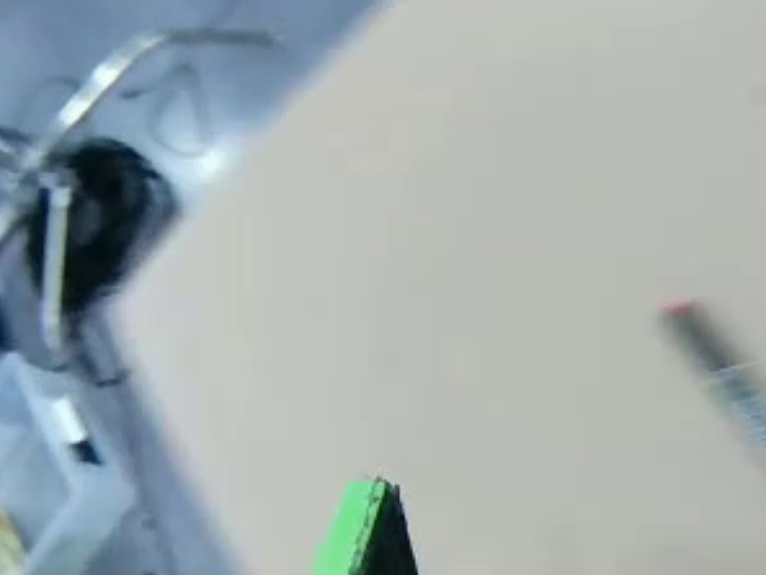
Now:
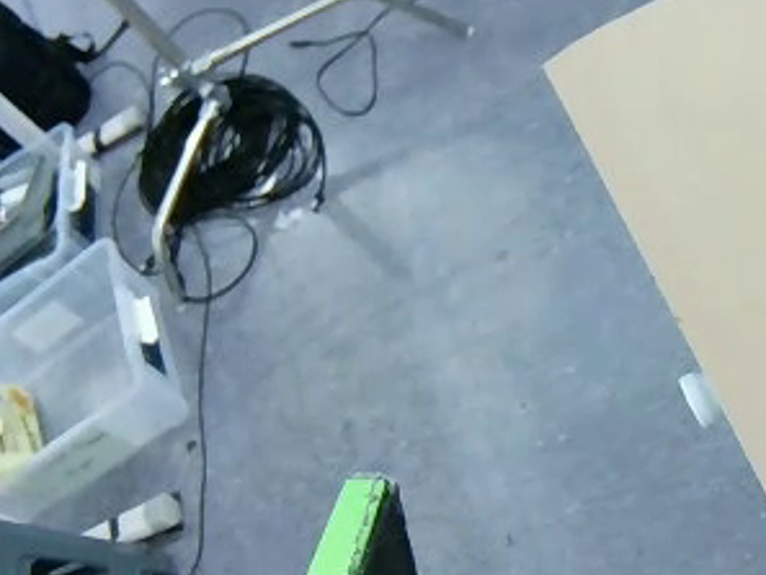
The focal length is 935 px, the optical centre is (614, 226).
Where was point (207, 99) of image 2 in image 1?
[56, 188]
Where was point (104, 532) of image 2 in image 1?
out of view
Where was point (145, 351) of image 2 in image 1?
[76, 452]
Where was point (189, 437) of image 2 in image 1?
[143, 517]
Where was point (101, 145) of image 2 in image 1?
out of view
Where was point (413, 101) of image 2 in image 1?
[245, 125]
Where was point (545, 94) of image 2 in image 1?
hidden
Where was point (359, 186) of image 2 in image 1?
hidden
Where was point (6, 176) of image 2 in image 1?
out of view
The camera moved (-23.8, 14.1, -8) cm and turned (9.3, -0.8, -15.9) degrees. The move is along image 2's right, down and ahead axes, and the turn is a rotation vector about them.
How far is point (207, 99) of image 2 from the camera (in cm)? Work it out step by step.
Same point in image 1: (56, 188)
Lens distortion: too large to triangulate
Estimated depth ≈ 170.8 cm
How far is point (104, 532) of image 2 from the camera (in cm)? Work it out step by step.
Same point in image 1: out of view, so can't triangulate
Estimated depth ≈ 147.3 cm
